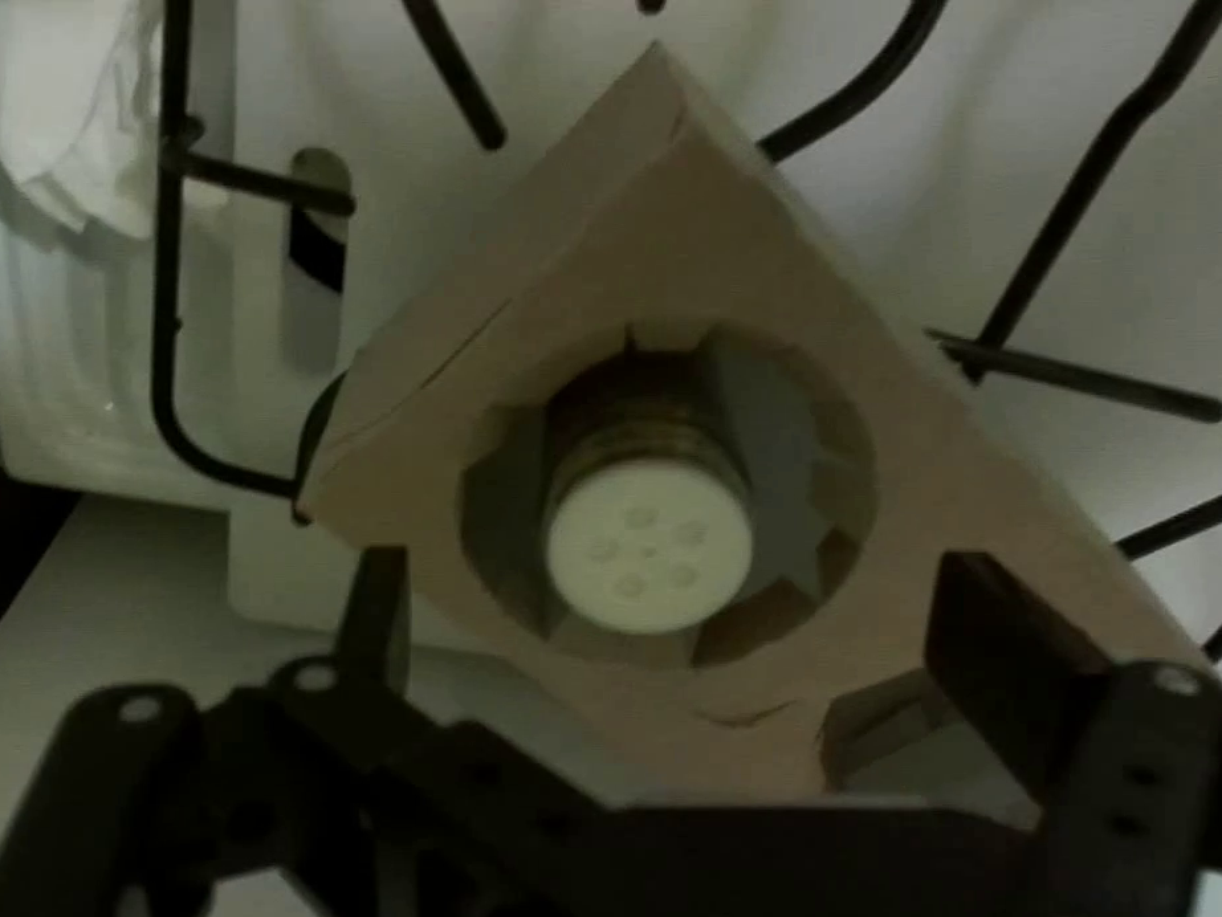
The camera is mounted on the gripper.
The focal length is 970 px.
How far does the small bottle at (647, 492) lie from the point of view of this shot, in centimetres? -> Looks like 17.6 cm.
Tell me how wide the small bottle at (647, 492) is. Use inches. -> 1.5 in or so.
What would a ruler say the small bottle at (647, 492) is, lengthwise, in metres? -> Probably 0.055 m.
